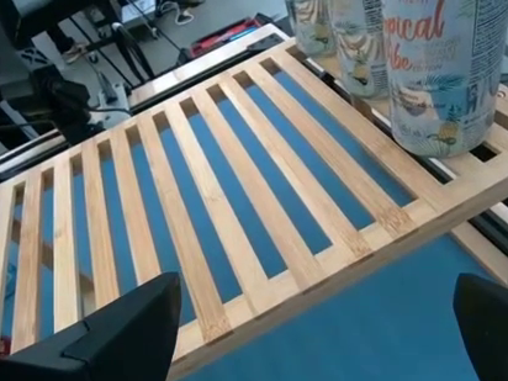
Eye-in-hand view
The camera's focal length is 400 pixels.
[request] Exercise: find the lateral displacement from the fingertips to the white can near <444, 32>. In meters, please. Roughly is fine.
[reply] Right 0.06 m
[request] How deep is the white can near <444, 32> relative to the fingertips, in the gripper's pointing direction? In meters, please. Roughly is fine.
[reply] ~0.09 m
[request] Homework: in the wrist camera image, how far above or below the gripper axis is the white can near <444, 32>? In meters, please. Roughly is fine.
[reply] Up 0.07 m
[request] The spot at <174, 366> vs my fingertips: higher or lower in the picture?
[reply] Lower
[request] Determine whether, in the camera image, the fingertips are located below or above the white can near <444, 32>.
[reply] Below
